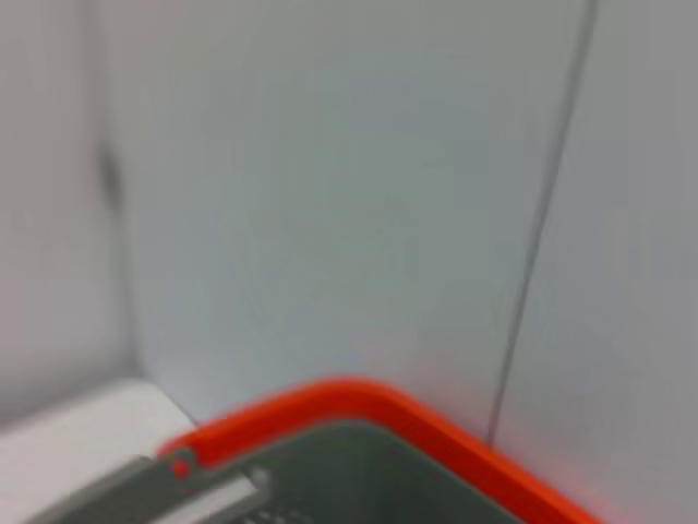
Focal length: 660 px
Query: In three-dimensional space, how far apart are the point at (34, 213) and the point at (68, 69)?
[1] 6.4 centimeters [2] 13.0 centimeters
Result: [2] 13.0 centimeters
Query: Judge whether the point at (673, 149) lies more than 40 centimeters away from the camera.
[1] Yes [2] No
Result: [2] No
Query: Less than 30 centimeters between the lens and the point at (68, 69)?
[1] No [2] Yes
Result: [1] No
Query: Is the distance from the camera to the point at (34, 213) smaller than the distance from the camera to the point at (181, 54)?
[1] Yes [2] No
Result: [2] No
